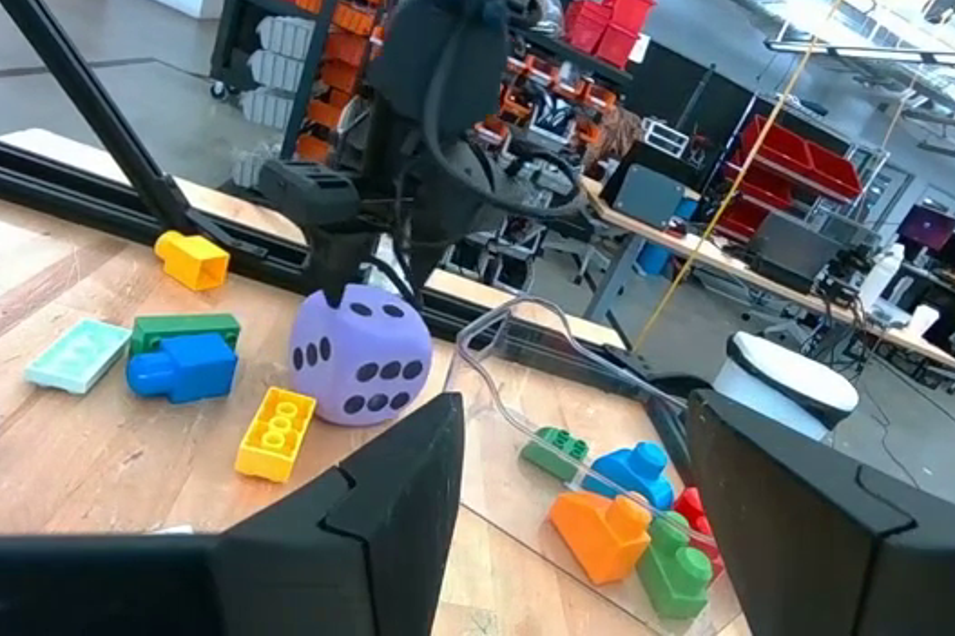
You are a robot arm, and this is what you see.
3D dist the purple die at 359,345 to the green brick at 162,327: 13.2 cm
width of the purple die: 10.1 cm
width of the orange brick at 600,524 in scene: 6.0 cm
